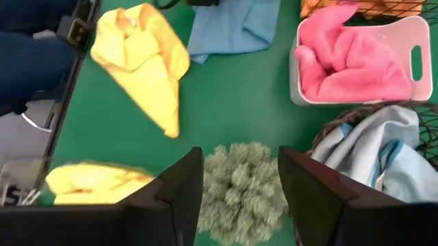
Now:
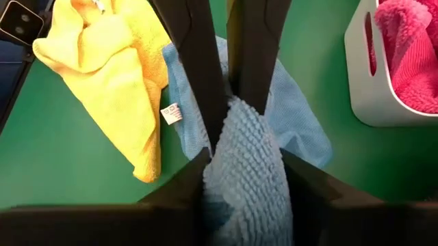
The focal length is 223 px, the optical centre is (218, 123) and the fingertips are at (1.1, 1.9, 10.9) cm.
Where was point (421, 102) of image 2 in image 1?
[312, 96]
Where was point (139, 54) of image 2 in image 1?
[163, 58]
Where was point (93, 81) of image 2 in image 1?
[134, 76]
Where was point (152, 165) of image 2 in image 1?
[176, 129]
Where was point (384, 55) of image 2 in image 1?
[298, 73]
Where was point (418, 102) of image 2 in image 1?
[311, 96]
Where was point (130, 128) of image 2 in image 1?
[161, 106]
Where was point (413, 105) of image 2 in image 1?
[308, 98]
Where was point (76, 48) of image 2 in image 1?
[122, 54]
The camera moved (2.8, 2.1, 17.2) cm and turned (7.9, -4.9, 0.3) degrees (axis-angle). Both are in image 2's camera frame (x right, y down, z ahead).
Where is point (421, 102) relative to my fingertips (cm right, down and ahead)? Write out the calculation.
Same point in image 1: (312, 96)
Lens distortion: small
Without the rotation = (312, 96) rotated by (-7.9, 4.9, -0.3) degrees = (334, 126)
Parallax in x = 334 - 421 = -87 px
Pixels from centre = 334 - 218 = 116 px
Depth = (focal length * move right - pixels from centre * move ahead) / parallax = (223 * 2.8 - 116 * 17.2) / (-87) = (624.4 - 1995.2) / (-87) = -1370.8 / (-87) = 15.8 cm
Right of the camera: about 14.6 cm
Down from the camera: about -1.5 cm
Offset = (right, down, depth) - fingertips = (14.6, -1.5, 15.8) - (1.1, 1.9, 10.9) = (13.5, -3.4, 4.9) cm
If I closed now, would that point be between the fingertips? no
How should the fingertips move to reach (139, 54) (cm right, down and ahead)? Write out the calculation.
Same point in image 1: (163, 58)
Lens distortion: small
Without the rotation = (163, 58) rotated by (-7.9, 4.9, -0.3) degrees = (184, 91)
Parallax in x = 184 - 139 = 45 px
Pixels from centre = 184 - 218 = -34 px
Depth = (focal length * move right - pixels from centre * move ahead) / parallax = (223 * 2.8 - (-34) * 17.2) / 45 = (624.4 - (-584.8)) / 45 = 1209.2 / 45 = 26.9 cm
Right of the camera = (x - centre x) * depth / focal length = (139 - 218) * 26.9 / 223 = -9.5 cm
Down from the camera = (y - centre y) * depth / focal length = (54 - 123) * 26.9 / 223 = -8.3 cm
Offset = (right, down, depth) - fingertips = (-9.5, -8.3, 26.9) - (1.1, 1.9, 10.9) = (-10.6, -10.2, 16.0) cm
If I closed now, would that point be between the fingertips? no
